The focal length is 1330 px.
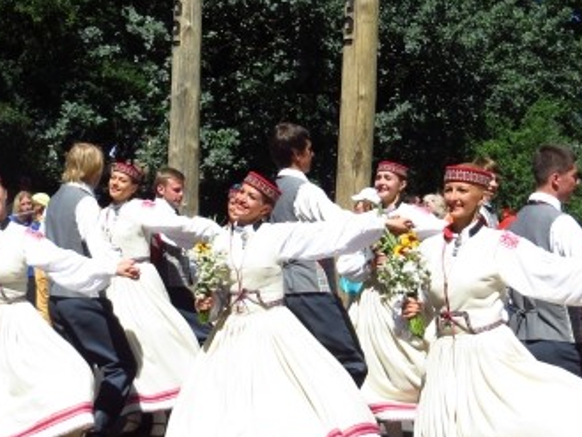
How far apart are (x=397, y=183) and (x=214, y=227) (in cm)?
269

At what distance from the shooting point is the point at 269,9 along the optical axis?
68.0 feet

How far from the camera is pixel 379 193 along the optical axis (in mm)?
10159

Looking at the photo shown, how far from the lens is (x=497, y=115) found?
2264cm

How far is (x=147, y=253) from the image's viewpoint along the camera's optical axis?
9.70 m

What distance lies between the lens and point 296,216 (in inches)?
336

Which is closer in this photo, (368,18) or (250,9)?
(368,18)

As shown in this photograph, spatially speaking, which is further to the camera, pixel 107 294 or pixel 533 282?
pixel 107 294

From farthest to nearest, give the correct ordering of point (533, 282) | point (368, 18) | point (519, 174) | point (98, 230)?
point (519, 174), point (368, 18), point (98, 230), point (533, 282)

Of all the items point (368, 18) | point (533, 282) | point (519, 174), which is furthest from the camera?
point (519, 174)

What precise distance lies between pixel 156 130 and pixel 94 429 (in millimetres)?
14353

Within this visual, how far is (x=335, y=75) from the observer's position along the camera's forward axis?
21809mm

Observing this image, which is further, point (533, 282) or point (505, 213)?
point (505, 213)

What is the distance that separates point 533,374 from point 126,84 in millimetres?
17415

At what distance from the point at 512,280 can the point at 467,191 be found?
0.47 meters

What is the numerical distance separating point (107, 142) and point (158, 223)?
1541 centimetres

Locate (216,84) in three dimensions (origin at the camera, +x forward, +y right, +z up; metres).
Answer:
(22.14, -1.23, 2.23)

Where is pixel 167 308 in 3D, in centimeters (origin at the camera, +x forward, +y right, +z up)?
(954, -88, -64)

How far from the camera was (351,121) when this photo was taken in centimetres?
1160

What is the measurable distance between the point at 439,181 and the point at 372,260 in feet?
52.7

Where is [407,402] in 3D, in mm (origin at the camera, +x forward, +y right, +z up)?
(8895, 782, -1230)

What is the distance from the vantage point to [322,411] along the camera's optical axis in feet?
22.6

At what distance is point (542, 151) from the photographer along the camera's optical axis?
734 centimetres
